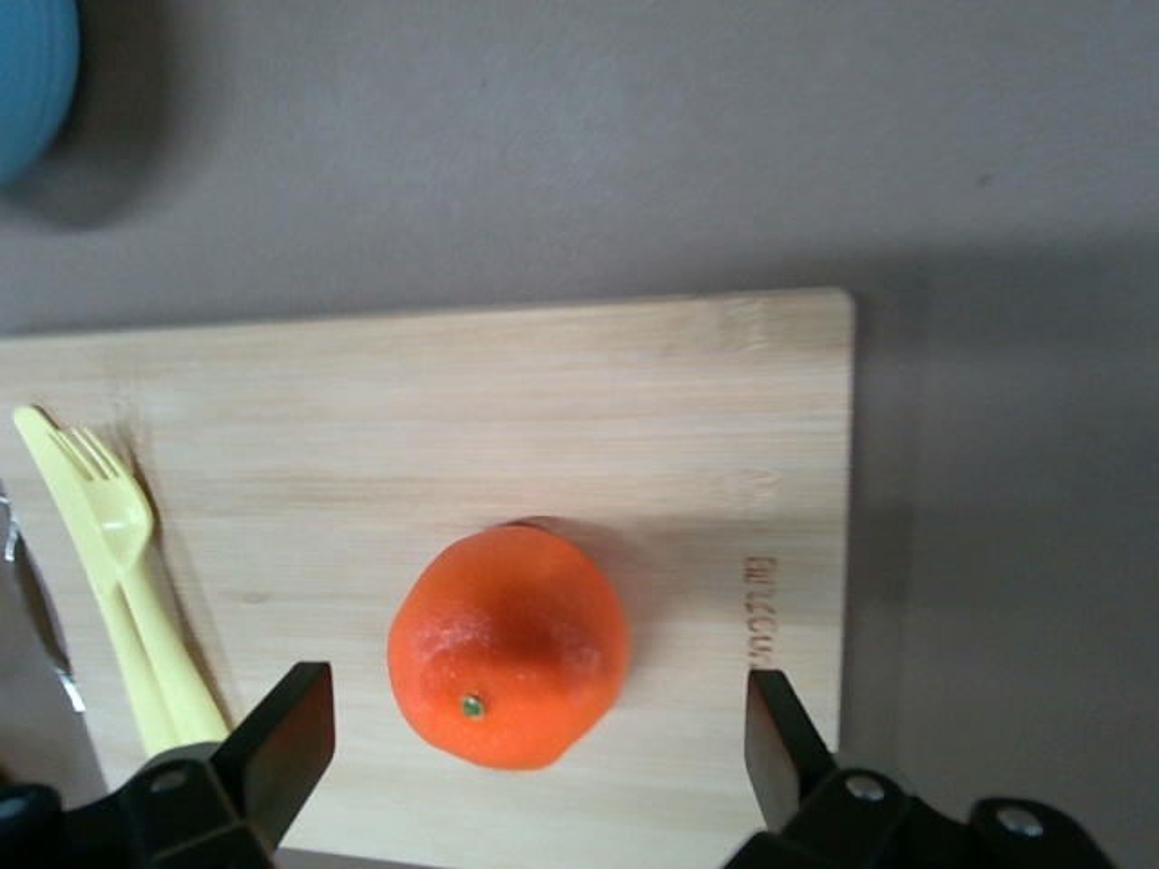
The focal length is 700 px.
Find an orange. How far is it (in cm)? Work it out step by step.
Location: (509, 649)
Opposite edges: (420, 736), (593, 564)
Span in pixels = √((593 - 420)² + (736 - 564)²) = 244 px
Real span ≈ 7.4 cm
Distance from the camera = focal length × real span / span in pixels = 700 × 7.4 / 244 = 21.2 cm
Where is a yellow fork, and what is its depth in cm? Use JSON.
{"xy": [111, 544], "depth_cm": 27.4}
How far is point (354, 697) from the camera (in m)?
0.287
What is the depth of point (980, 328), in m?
0.211
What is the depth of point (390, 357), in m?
0.238
